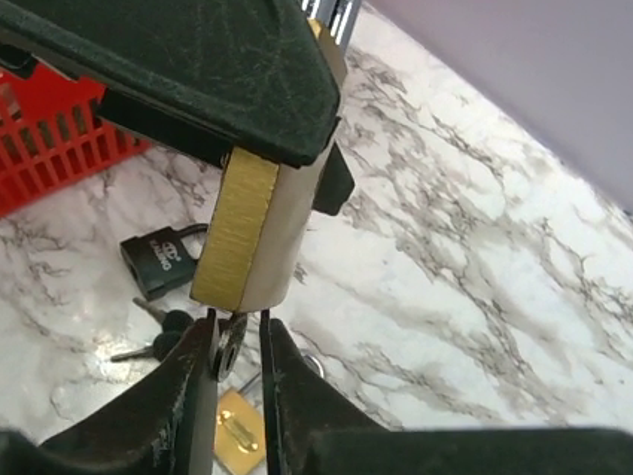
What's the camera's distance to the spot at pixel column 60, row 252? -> 503 millimeters.
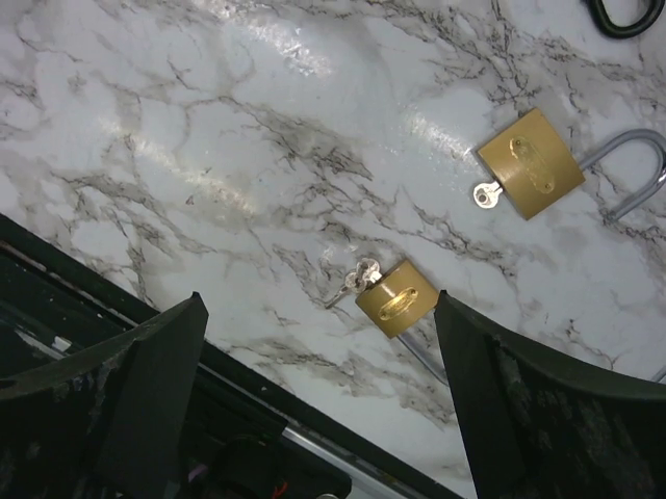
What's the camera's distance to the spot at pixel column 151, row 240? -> 359 millimeters.
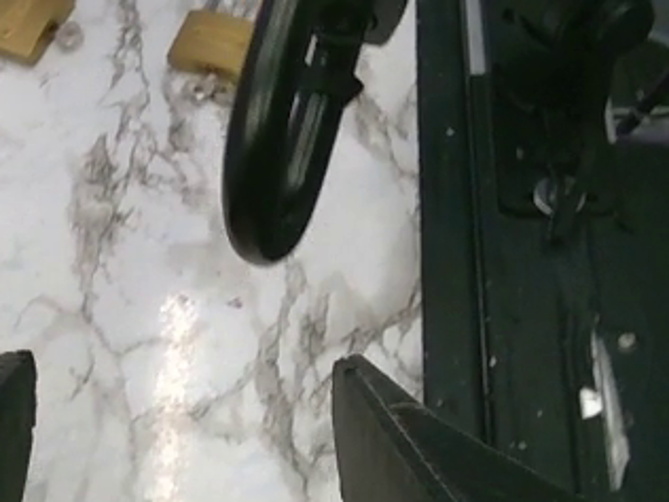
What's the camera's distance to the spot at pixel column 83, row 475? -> 434 millimeters.
